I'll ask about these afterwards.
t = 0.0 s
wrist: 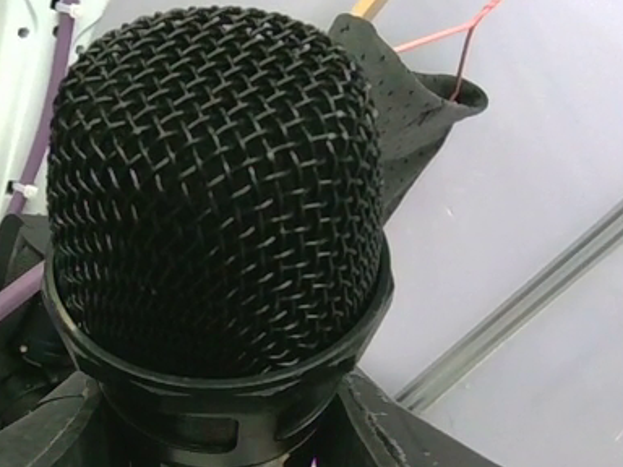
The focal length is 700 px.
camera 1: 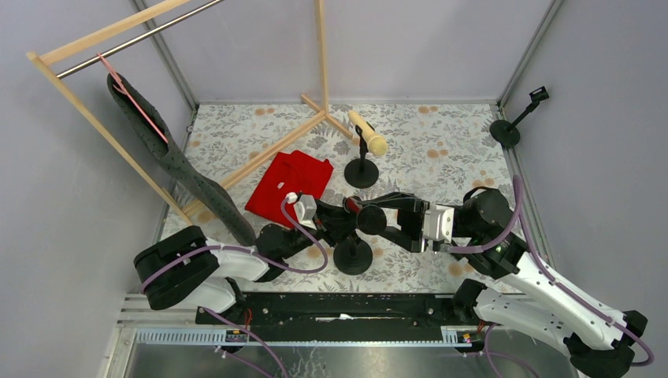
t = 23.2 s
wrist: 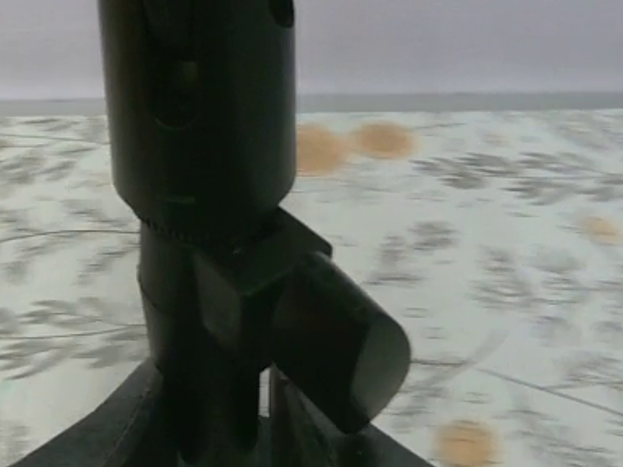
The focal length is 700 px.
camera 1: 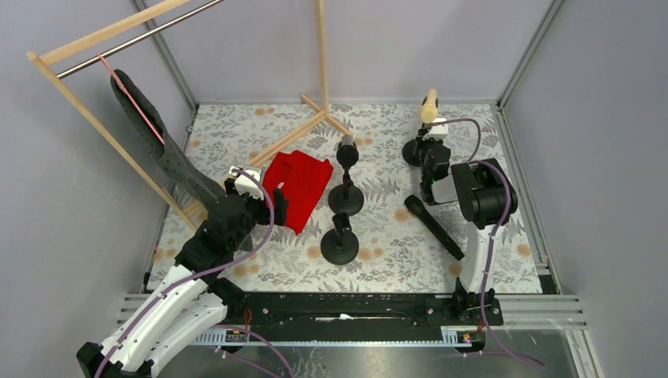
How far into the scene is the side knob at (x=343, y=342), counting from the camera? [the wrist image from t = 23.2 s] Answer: Roughly 3.4 inches from the viewpoint.
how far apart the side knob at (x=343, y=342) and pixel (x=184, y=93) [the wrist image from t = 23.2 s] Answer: ~1.4 inches
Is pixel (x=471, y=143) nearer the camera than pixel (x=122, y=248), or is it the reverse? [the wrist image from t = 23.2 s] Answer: Closer: pixel (x=122, y=248)
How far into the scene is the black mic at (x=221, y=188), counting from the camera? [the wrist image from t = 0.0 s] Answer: The depth is 3.3 inches.
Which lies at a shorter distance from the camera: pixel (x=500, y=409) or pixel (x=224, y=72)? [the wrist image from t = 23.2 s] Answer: Pixel (x=224, y=72) is nearer the lens.
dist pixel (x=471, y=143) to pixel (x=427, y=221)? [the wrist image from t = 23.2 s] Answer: Best guess: 2.5 inches.
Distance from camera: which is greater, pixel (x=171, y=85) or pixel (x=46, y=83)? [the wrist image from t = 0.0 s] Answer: It would be pixel (x=46, y=83).
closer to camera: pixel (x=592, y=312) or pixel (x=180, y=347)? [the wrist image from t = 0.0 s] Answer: Pixel (x=180, y=347).
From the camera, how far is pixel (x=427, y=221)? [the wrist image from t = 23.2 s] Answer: It's roughly 12.5 inches from the lens.
